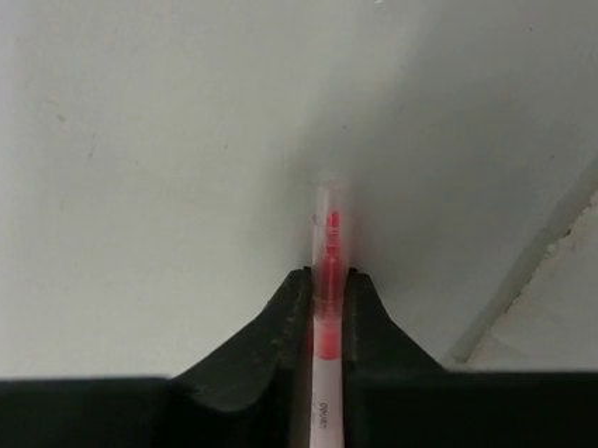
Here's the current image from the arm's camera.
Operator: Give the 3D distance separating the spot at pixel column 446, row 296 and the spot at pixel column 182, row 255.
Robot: 7.4 centimeters
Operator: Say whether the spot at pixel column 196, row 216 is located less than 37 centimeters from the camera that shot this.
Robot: Yes
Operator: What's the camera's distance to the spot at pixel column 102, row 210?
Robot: 15.7 centimeters
